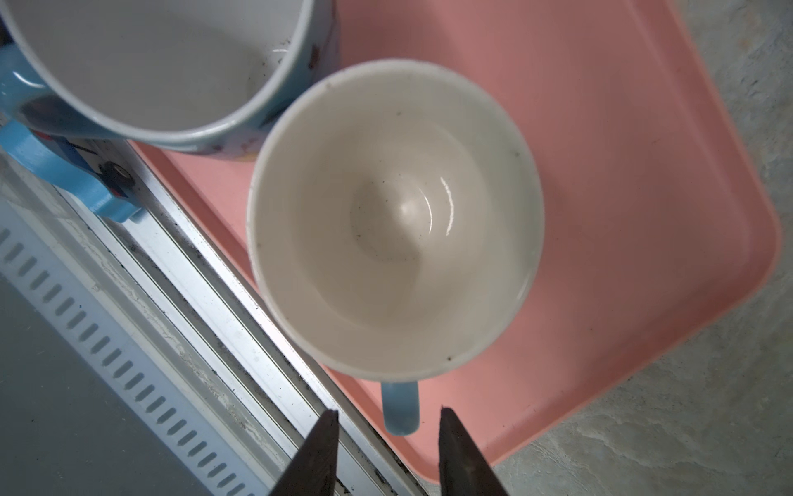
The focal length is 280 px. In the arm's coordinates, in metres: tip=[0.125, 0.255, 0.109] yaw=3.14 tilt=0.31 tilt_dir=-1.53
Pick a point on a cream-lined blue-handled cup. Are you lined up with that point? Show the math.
Cream-lined blue-handled cup: pixel (397, 221)
Going straight down, the gripper lands at: (386, 410)
Offset right in the picture ≈ 0.005 m
Offset up in the picture ≈ 0.062 m
Picture right, in the arm's axes = (cos(yaw), sin(yaw)) = (cos(3.14), sin(3.14)) = (-1.000, 0.002)
Picture up, in the arm's axes = (-sin(yaw), cos(yaw)) = (-0.002, -1.000)
Move = offset right × picture right + offset up × picture up = 0.005 × (-1.000, 0.002) + 0.062 × (-0.002, -1.000) = (-0.005, -0.062) m
Target = tip + move = (0.125, 0.255) + (-0.005, -0.062) = (0.120, 0.193) m
Distance to move = √((-0.005)² + (-0.062)²) = 0.062 m
Lined up (within 0.02 m)? 0.062 ≥ 0.02, so no
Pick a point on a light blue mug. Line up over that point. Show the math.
Light blue mug: pixel (78, 87)
Going straight down, the gripper lands at: (386, 410)
Offset right in the picture ≈ -0.084 m
Offset up in the picture ≈ 0.097 m
Picture right, in the arm's axes = (cos(yaw), sin(yaw)) = (cos(3.14), sin(3.14)) = (-1.000, 0.002)
Picture up, in the arm's axes = (-sin(yaw), cos(yaw)) = (-0.002, -1.000)
Move = offset right × picture right + offset up × picture up = -0.084 × (-1.000, 0.002) + 0.097 × (-0.002, -1.000) = (0.084, -0.097) m
Target = tip + move = (0.125, 0.255) + (0.084, -0.097) = (0.209, 0.158) m
Distance to move = √(0.084² + (-0.097)²) = 0.128 m
Lined up already (within 0.02 m)? 0.128 ≥ 0.02, so no
